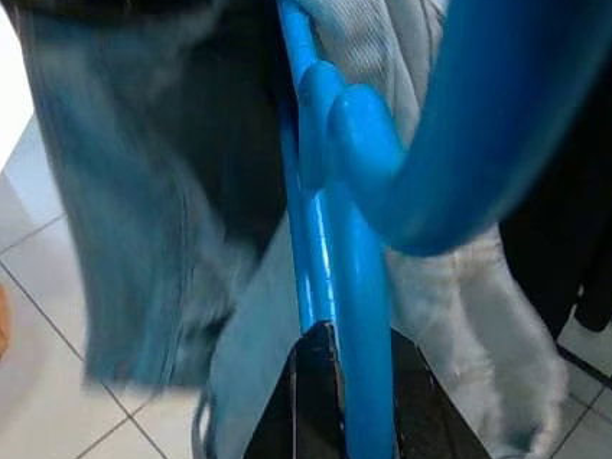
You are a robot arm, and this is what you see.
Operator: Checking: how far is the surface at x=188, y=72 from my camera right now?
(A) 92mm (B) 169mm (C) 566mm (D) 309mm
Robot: B
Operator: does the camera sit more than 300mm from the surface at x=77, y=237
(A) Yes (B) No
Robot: B
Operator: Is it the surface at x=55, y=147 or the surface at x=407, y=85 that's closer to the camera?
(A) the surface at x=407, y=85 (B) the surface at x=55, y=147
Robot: A
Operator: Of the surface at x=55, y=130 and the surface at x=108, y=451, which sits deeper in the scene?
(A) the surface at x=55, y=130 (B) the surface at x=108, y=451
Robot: B
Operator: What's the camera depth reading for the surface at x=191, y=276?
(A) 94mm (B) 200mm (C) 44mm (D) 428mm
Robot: B
